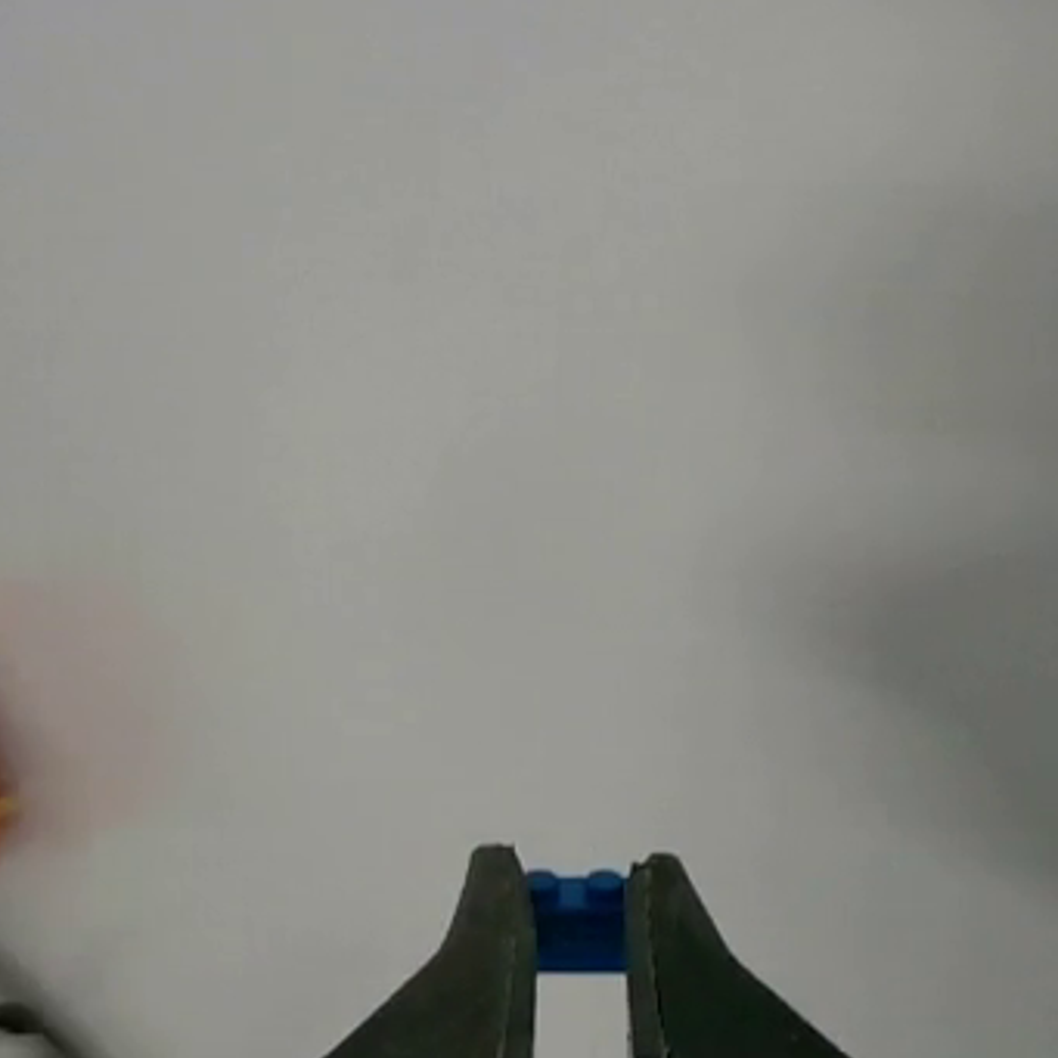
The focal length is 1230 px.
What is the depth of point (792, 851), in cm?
23.8
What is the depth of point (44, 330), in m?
0.377
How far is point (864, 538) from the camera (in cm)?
20.3
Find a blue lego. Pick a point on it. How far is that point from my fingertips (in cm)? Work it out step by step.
Where the fingertips would meet: pixel (589, 872), depth ~ 14.9 cm
Blue lego: pixel (578, 910), depth ~ 14.8 cm
Ahead = object depth - fingertip depth = 14.8 - 14.9 = -0.1 cm
Right of the fingertips ~ -0.1 cm
Down from the fingertips ~ 0.5 cm
Distance = sqrt(ahead**2 + right**2 + down**2) = sqrt((-0.1)**2 + (-0.1)**2 + 0.5**2) = 0.5 cm
